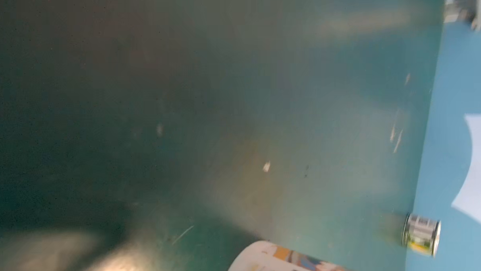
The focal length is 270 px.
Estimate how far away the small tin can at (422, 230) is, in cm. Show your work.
Actual size ~ 6.4 cm
Opposite edges: (416, 251), (426, 218)
Size in pixels = sqrt((426 - 416)**2 + (251 - 218)**2) = 34 px
Distance = focal length * actual size / size in pixels = 270 * 6.4 / 34 = 50.8 cm
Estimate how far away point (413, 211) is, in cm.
61.4
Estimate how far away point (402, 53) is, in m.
0.360
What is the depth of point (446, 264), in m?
0.575
